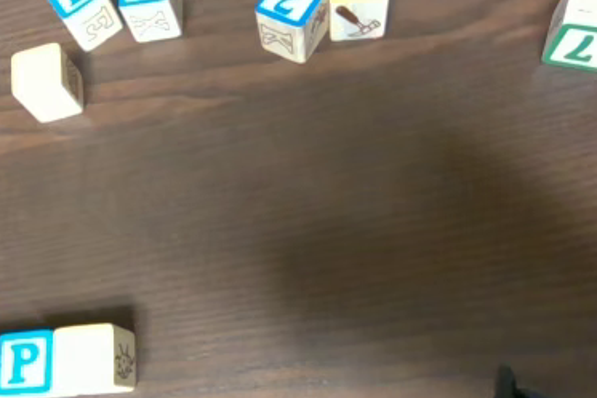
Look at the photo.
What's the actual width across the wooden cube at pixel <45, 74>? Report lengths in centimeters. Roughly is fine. 4 cm or so.
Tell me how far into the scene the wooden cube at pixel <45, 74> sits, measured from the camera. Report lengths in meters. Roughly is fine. It's roughly 0.29 m from the lens.
